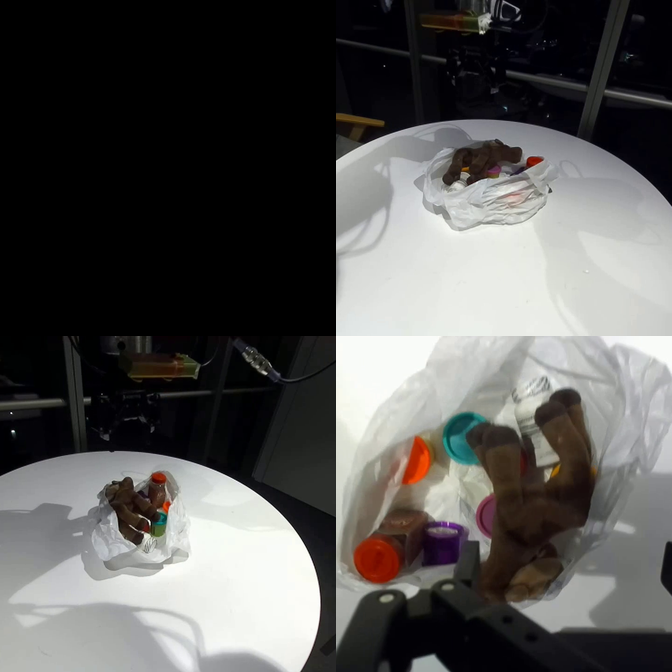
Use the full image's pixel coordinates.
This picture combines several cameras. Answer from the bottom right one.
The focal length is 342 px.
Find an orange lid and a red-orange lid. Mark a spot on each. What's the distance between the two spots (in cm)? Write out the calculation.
Orange lid: pixel (418, 461), depth ≈ 34.5 cm
Red-orange lid: pixel (377, 559), depth ≈ 31.5 cm
Difference across the image ≈ 9.9 cm
Depth difference = 34.5 − 31.5 = 3.0 cm
Distance = √(difference across the image² + depth difference²) = √(9.9² + 3.0²) = 10.3 cm
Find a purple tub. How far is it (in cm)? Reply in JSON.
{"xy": [442, 545], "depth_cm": 38.5}
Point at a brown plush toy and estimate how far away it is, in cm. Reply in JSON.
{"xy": [534, 518], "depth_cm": 27.0}
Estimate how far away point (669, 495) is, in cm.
40.4
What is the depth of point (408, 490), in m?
0.399
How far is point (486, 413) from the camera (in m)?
0.380
